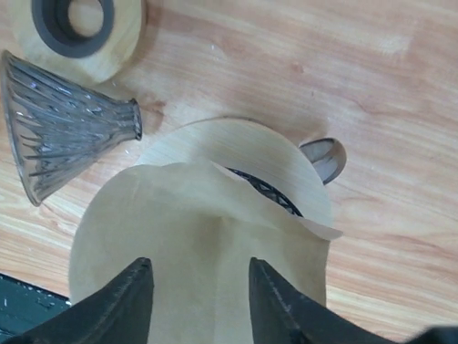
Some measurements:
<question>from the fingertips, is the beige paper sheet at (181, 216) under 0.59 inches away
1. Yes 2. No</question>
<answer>2</answer>
